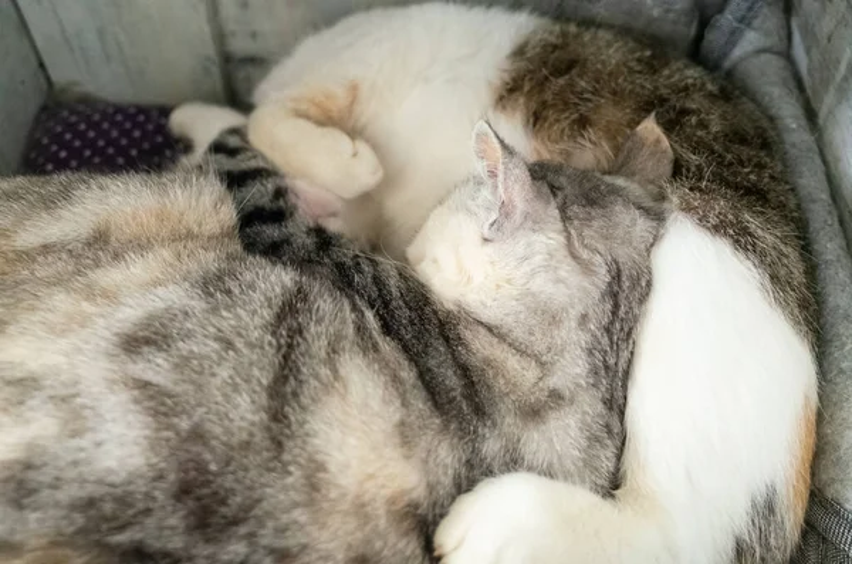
Question: Could you estimate how far the purple polka dot pillow is from the camera (cm)? No need to be exact. Number only.
Answer: 82

